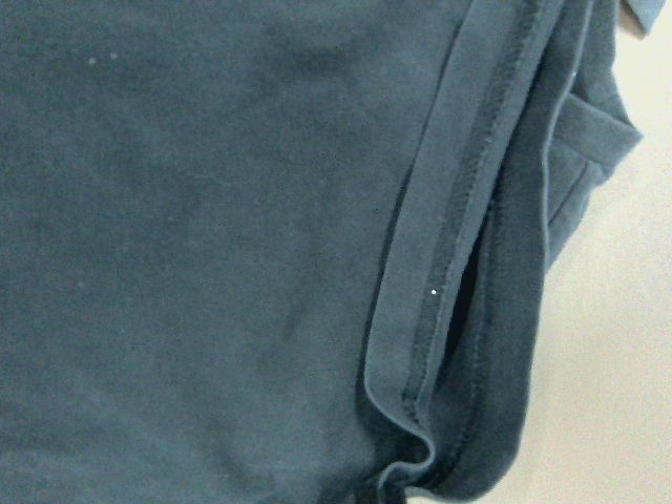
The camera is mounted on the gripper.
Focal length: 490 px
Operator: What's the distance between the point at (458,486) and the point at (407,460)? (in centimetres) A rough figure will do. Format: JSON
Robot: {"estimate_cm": 2}
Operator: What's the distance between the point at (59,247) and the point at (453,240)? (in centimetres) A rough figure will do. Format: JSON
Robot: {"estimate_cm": 12}
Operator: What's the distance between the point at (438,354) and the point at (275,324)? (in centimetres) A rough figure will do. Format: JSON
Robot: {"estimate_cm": 6}
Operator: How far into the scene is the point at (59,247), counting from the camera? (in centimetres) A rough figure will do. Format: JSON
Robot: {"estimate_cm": 14}
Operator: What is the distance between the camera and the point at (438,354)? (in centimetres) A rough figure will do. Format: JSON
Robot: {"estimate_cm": 17}
